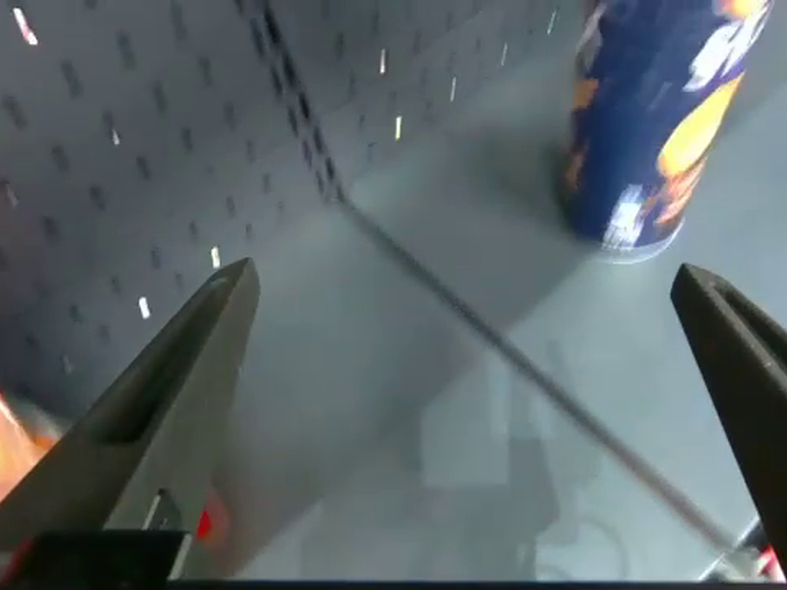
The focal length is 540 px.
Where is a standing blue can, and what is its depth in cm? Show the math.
Pixel: (651, 140)
Endpoints: (576, 81), (714, 139)
Apparent size = sqrt((714 - 576)^2 + (139 - 81)^2) = 150 px
Physical size ≈ 6.6 cm
Distance = focal length * physical size / apparent size = 540 * 6.6 / 150 = 23.8 cm
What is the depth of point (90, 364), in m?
0.314
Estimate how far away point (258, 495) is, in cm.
26.4
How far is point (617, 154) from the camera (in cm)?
24.4
